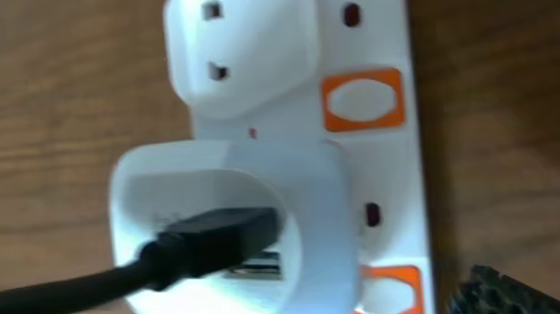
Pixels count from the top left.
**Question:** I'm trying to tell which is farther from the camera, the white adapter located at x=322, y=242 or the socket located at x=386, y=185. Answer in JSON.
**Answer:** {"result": "socket"}

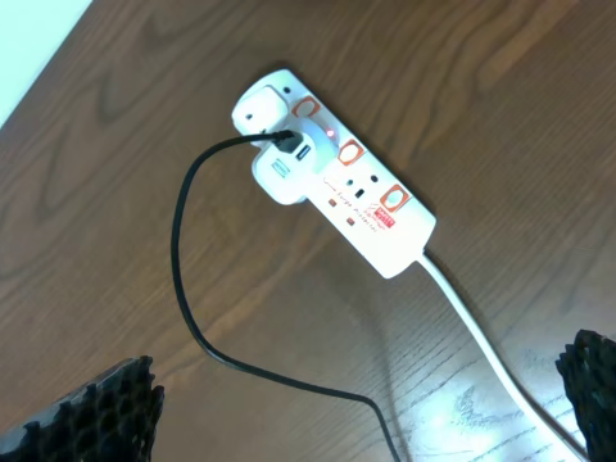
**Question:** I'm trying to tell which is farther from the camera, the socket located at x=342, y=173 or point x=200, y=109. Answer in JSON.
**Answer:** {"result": "point x=200, y=109"}

